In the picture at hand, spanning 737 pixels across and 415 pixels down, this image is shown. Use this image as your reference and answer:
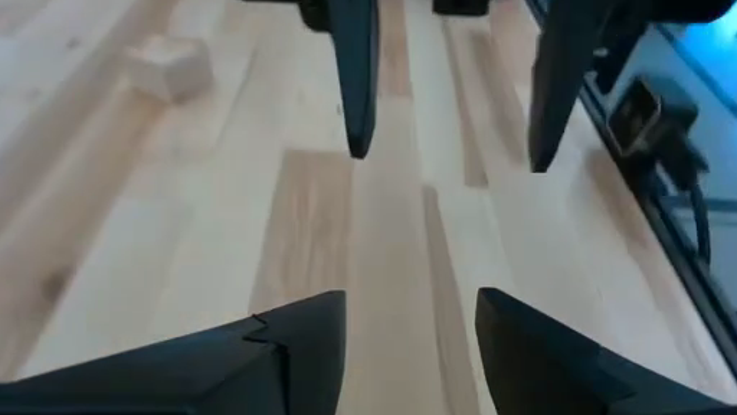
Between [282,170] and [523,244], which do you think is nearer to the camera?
[523,244]

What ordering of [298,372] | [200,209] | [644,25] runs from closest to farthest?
[298,372]
[644,25]
[200,209]

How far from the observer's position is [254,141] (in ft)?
1.035

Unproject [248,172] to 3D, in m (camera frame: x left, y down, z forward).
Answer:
(0.075, -0.022, 0.293)

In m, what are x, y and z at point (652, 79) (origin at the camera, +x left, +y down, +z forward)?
(-0.190, -0.085, 0.314)

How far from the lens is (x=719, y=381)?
217 millimetres

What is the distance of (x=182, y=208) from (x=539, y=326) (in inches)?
9.07

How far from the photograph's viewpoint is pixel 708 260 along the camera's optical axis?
271 millimetres

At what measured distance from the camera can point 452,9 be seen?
185 millimetres

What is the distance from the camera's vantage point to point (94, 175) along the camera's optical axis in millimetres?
279

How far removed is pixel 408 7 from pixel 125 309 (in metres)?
0.417

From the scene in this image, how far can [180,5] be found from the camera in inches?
18.07

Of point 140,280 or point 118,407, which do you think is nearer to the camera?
point 118,407

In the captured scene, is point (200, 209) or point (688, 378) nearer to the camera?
point (688, 378)

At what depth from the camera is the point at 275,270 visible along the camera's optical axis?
24.1 cm

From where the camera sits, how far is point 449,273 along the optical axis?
9.83 inches

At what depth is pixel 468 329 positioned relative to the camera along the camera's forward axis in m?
0.225

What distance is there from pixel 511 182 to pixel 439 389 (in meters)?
0.159

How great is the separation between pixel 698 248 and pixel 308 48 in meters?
0.331

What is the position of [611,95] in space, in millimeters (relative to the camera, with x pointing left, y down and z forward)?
(-203, -93, 395)

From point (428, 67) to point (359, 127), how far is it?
1.012ft

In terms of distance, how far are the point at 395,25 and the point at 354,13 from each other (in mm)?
361

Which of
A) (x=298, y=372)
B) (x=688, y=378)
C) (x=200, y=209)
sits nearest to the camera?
(x=298, y=372)
